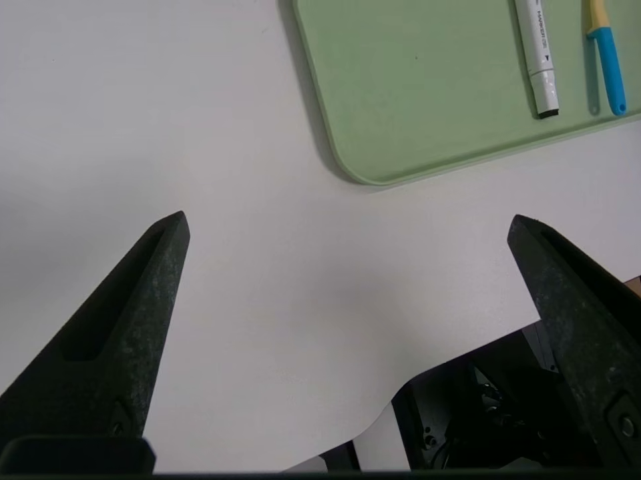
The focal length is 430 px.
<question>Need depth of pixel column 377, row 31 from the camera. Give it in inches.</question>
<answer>12.2</answer>
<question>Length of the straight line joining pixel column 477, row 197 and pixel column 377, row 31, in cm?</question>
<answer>14.6</answer>
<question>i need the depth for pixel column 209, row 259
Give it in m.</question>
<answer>0.273</answer>
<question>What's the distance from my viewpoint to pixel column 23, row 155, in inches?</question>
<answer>9.5</answer>
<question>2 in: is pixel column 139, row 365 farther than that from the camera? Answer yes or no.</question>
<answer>Yes</answer>
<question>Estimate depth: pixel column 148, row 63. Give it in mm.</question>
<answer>263</answer>
